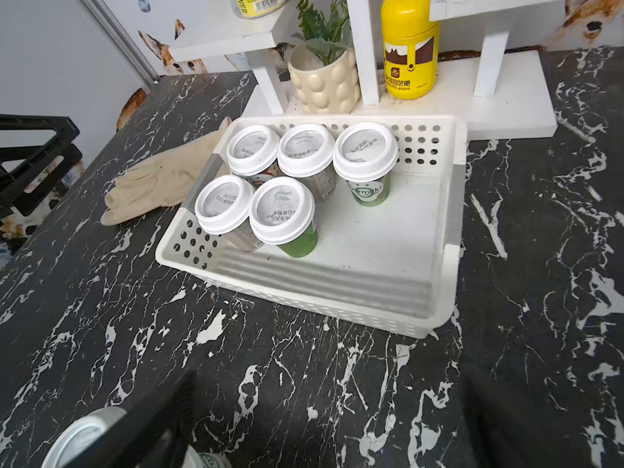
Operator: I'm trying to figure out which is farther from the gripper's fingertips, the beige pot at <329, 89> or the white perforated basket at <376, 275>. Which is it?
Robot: The beige pot
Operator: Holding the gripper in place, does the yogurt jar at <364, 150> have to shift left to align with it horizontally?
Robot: Yes
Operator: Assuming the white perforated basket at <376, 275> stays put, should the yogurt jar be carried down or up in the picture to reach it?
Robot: Down
